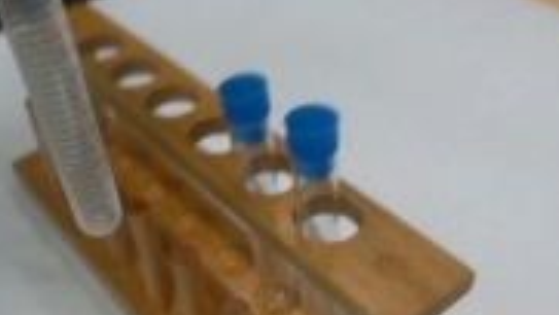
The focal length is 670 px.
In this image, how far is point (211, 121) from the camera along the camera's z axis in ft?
0.868

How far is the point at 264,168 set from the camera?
0.231m

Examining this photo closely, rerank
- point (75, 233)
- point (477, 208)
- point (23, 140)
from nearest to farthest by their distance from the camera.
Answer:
point (75, 233) < point (477, 208) < point (23, 140)

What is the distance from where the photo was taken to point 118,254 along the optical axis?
292mm

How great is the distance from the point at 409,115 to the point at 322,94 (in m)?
0.055

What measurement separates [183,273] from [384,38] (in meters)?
0.296

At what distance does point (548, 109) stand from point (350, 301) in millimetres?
263

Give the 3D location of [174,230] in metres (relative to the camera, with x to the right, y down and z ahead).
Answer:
(-0.050, 0.035, 0.315)

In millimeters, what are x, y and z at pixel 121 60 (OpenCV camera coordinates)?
(-71, -43, 299)

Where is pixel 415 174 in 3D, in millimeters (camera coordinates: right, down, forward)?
(72, 10, 367)

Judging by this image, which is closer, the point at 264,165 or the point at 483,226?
the point at 264,165

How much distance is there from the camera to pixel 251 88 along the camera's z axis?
0.701 ft

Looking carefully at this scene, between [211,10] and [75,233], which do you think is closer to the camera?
[75,233]

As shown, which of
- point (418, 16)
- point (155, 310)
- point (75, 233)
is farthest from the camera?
point (418, 16)

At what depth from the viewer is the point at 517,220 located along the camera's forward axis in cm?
33.9

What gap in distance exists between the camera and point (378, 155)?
0.380 m

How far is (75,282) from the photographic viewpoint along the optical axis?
1.017ft

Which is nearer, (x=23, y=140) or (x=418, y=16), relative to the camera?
(x=23, y=140)

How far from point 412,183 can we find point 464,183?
0.027 metres

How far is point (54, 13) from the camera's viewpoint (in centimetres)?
17.5

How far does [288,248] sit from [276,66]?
257mm

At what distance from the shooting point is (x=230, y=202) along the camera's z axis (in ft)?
0.764

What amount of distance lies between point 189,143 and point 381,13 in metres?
0.289
